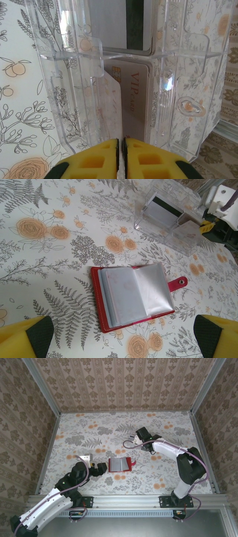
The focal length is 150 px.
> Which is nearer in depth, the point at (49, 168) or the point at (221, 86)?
point at (49, 168)
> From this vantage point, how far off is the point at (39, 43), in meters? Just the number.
0.118
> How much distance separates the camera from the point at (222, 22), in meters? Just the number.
0.291
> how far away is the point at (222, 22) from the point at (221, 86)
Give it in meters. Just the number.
0.185
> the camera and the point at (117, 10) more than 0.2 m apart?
Nope
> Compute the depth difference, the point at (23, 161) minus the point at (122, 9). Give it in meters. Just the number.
0.050
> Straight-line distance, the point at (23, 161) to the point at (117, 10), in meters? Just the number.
0.158
